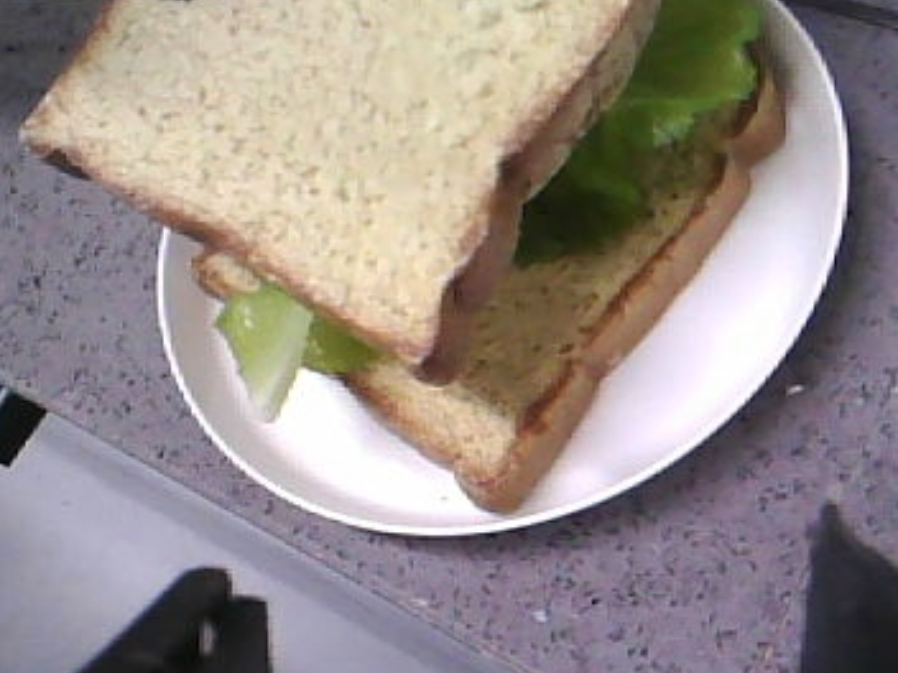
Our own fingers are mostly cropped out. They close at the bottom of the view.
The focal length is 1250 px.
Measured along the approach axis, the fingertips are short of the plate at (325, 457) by 18.7 cm.
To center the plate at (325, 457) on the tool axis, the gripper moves 4.9 cm to the left and 7.7 cm down.
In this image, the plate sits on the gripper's left.
